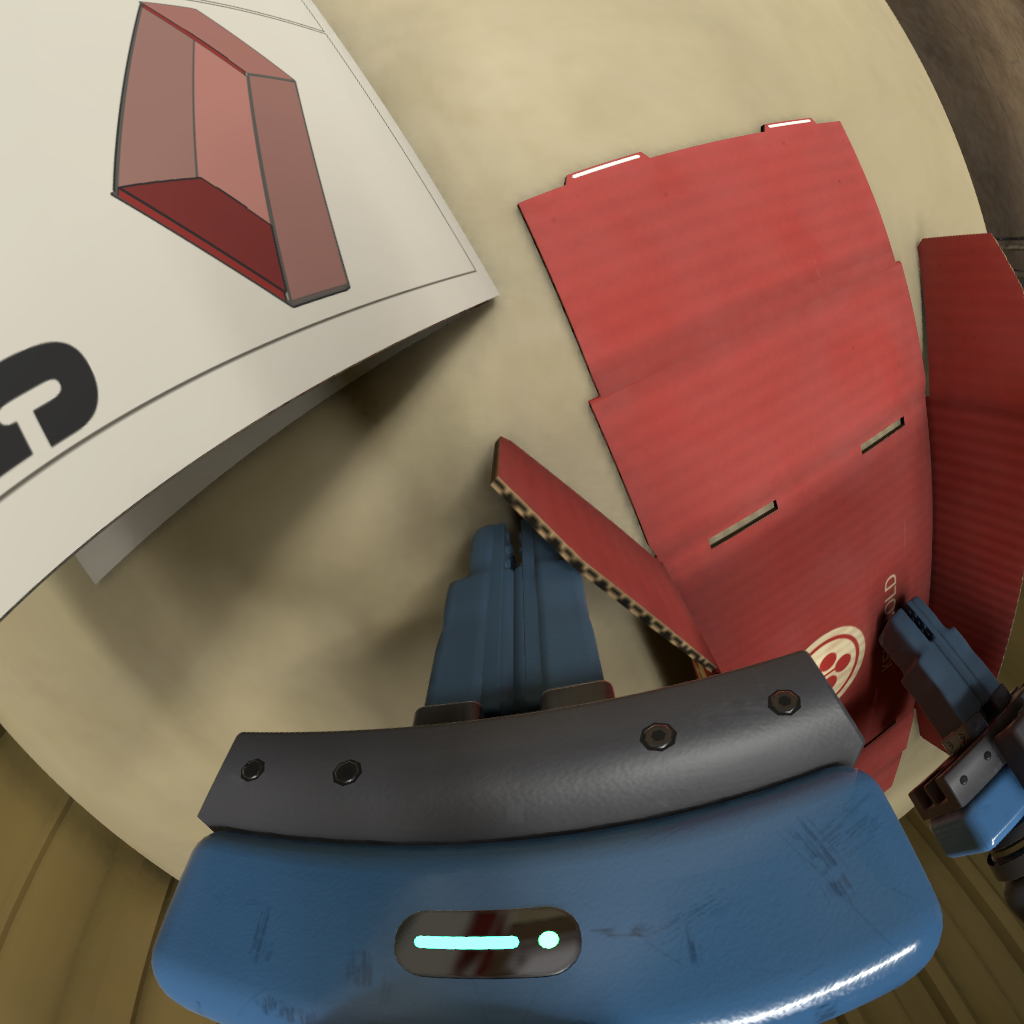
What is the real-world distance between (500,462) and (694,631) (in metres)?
0.07

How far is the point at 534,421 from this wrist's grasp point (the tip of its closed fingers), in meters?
0.04

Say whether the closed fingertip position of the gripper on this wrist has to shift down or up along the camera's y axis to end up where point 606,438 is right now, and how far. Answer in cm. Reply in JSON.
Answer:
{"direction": "up", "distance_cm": 3.9}

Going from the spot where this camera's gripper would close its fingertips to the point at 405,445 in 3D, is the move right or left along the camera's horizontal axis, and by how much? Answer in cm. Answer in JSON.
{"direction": "left", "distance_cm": 3.7}

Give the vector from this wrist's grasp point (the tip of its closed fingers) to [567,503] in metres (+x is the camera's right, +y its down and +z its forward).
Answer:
(0.013, -0.017, -0.013)

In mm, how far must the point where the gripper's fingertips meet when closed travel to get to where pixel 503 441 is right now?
37

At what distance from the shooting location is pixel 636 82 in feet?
0.38

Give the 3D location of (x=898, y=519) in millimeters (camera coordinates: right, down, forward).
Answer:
(194, 4, 188)

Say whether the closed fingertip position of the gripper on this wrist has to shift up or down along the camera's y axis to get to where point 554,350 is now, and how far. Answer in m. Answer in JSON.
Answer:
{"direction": "up", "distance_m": 0.066}

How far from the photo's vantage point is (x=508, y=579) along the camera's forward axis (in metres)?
0.12

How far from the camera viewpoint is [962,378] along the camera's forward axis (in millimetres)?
145

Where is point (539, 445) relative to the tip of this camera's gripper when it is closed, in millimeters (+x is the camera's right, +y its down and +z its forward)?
(6, -36, 3)

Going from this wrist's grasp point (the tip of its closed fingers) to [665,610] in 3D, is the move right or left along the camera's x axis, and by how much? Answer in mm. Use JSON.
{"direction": "right", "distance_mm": 38}

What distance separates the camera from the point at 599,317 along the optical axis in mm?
141

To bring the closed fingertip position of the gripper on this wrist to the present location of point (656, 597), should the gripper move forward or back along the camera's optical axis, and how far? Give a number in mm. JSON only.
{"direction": "back", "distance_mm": 25}

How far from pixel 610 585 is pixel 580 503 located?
4.5 centimetres

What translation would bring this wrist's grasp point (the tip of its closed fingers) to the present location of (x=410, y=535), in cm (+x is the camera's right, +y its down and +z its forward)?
(-3.7, -0.7, 0.7)

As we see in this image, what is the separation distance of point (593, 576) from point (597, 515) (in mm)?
48

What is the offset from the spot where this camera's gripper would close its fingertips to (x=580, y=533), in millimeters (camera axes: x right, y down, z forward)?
(15, -9, -28)

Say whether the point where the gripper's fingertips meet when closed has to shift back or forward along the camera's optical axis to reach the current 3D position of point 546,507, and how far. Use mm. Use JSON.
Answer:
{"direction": "back", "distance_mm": 31}
